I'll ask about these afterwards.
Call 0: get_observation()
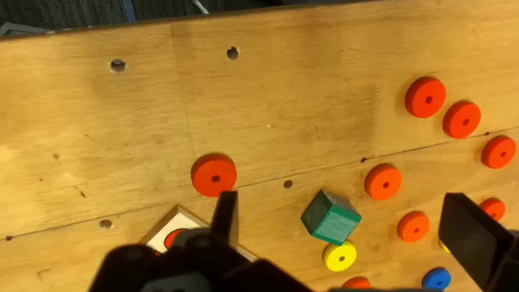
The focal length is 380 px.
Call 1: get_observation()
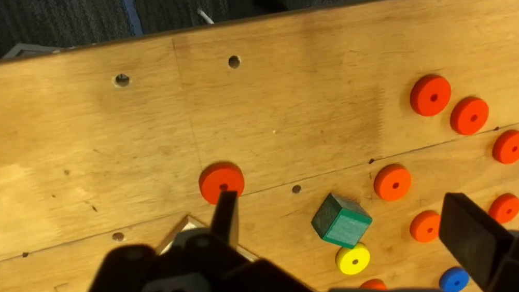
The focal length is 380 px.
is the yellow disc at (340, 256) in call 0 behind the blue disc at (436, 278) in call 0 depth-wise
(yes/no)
no
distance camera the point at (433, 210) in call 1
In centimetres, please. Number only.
41.2
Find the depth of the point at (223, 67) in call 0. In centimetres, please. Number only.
28.7
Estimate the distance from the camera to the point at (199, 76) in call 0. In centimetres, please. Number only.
28.5
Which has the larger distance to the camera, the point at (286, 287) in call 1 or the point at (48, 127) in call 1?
point at (48, 127) in call 1
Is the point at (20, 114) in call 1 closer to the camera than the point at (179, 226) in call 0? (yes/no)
yes
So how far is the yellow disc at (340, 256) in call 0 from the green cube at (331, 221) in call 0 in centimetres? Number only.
7.5
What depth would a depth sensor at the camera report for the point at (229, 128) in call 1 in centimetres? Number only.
30.8
